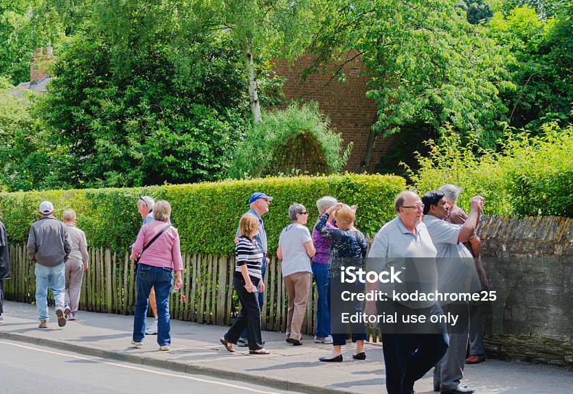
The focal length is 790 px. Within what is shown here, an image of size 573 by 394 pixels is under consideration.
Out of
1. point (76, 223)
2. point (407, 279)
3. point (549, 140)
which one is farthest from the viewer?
point (76, 223)

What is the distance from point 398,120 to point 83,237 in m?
10.6

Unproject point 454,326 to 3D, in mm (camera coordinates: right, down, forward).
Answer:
(1646, 1270, 7744)

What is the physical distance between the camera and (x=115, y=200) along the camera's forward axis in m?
15.2

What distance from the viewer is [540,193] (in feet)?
30.7

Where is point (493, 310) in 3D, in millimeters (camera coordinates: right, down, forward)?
(2499, 1373, 9555)

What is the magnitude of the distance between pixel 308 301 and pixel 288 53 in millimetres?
11651

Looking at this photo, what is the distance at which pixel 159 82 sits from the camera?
22.8m

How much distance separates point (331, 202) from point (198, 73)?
12.4 meters

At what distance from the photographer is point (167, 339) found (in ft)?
34.7

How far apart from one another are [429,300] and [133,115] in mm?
16639

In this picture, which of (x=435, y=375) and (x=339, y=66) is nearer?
(x=435, y=375)

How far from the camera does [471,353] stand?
934 centimetres

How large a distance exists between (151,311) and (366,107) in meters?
14.9

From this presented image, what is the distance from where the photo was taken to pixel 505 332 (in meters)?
9.44

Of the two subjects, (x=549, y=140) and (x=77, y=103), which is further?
(x=77, y=103)

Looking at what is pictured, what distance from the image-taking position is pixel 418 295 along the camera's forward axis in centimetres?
689

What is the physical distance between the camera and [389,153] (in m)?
26.9

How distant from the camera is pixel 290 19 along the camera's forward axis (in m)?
21.4

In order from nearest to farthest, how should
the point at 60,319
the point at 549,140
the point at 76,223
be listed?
the point at 549,140, the point at 60,319, the point at 76,223

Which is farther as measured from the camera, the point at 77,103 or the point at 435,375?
the point at 77,103

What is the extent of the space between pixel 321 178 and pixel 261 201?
129 cm

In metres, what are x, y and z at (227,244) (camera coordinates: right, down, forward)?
(-0.99, 0.78, 13.05)
